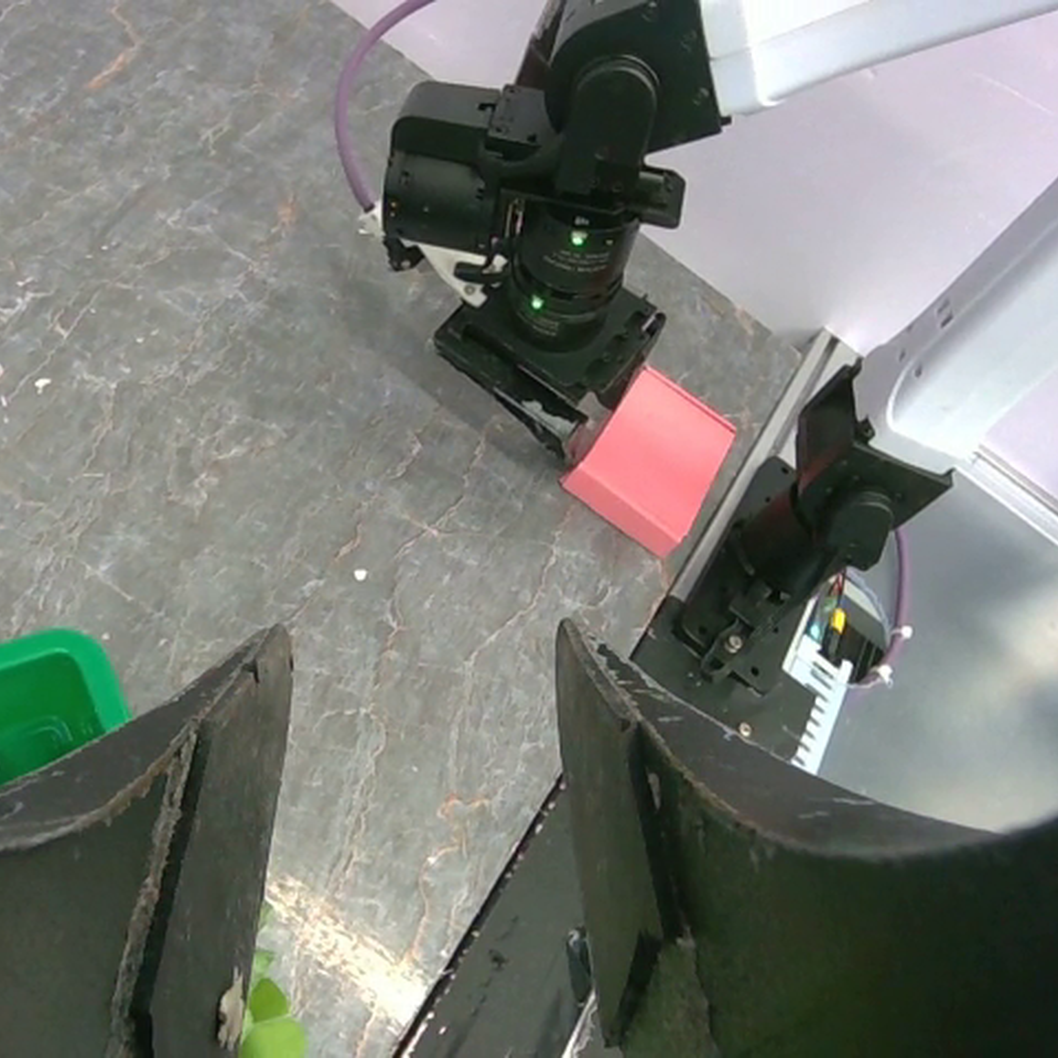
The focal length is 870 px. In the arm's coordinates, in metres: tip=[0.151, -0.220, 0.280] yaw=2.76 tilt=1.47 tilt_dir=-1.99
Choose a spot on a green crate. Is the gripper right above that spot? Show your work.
Green crate: pixel (34, 695)
Going straight down, the gripper lands at: (224, 923)
Error right in the image ≈ -0.091 m
Error up in the image ≈ 0.077 m
Image right, in the arm's axes = (cos(yaw), sin(yaw)) = (cos(2.76), sin(2.76)) = (-0.928, 0.372)
Image up, in the arm's axes = (-sin(yaw), cos(yaw)) = (-0.372, -0.928)
Move = error right × image right + error up × image up = -0.091 × (-0.928, 0.372) + 0.077 × (-0.372, -0.928) = (0.056, -0.105) m
Target = tip + move = (0.151, -0.220) + (0.056, -0.105) = (0.207, -0.325) m
Length of the move = √(0.056² + (-0.105)²) = 0.119 m
Lined up (within 0.02 m)? 0.119 ≥ 0.02, so no
